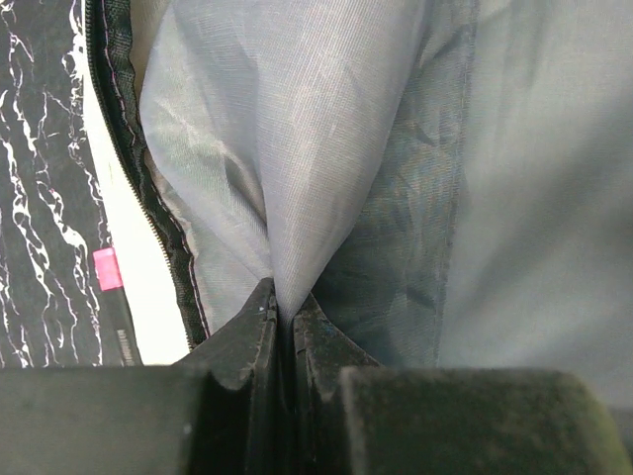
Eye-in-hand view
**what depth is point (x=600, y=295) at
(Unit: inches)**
About 8.2 in

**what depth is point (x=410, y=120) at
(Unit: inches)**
About 8.5 in

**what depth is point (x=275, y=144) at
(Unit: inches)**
About 5.1 in

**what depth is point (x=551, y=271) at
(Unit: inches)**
About 8.4 in

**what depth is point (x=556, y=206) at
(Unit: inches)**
About 8.3 in

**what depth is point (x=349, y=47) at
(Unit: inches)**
About 5.0 in

